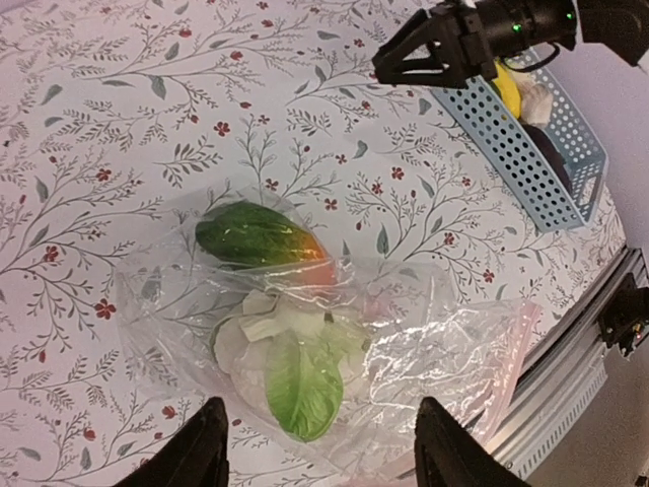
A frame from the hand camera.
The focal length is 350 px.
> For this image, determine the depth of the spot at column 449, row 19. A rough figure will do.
0.22 meters
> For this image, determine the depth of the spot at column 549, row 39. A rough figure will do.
0.23 meters
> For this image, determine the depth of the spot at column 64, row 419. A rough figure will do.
0.22 meters
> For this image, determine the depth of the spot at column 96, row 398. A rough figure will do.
0.23 meters
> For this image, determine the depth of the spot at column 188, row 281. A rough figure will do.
0.29 meters
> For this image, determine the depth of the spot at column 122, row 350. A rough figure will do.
0.25 meters
